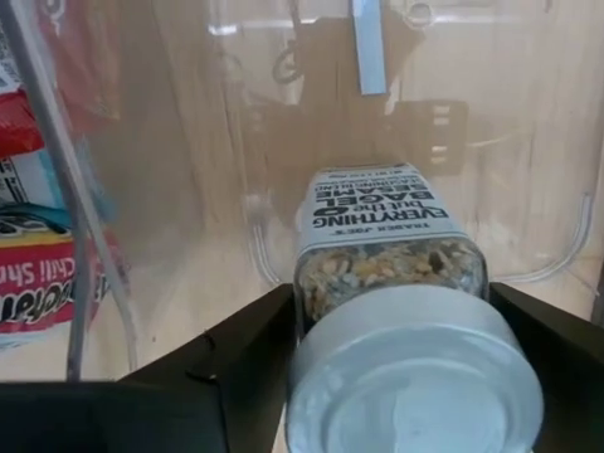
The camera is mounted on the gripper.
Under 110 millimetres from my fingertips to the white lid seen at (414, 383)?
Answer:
yes
